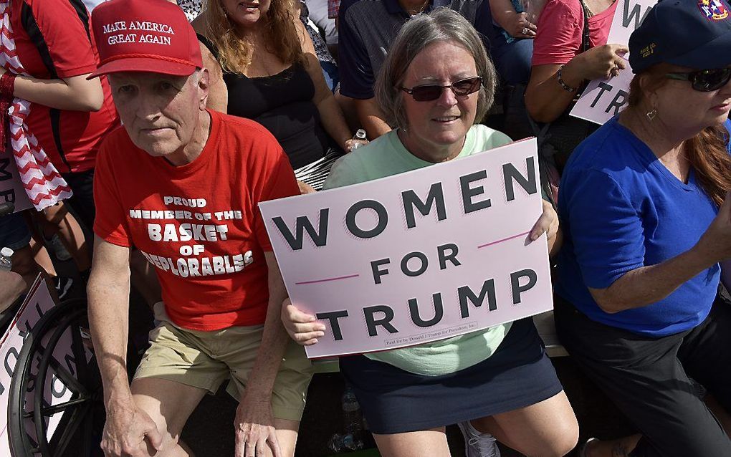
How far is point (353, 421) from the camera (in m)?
2.953
